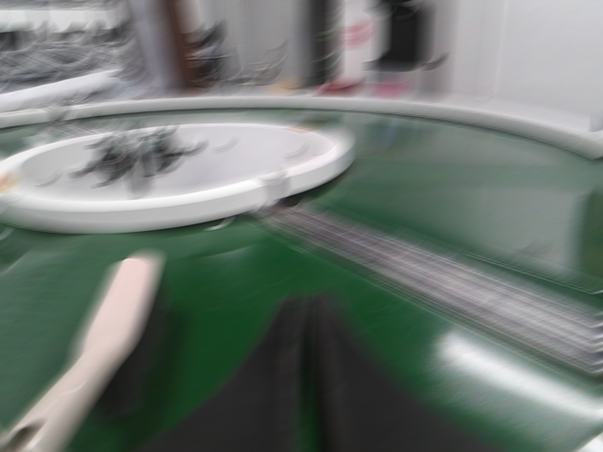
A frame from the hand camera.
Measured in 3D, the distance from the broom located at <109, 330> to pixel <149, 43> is 208.5 cm.
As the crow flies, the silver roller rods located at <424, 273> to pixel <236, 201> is 28.3 cm.
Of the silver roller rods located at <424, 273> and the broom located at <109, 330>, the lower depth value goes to the broom.
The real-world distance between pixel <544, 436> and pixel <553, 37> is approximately 340.5 cm.
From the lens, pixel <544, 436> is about 30.0 cm away.
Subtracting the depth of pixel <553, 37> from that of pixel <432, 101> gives -164.4 cm.
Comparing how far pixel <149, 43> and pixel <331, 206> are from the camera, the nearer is pixel <331, 206>.
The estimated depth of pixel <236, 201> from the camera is 65.9 cm.
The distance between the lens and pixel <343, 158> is 84.6 cm.
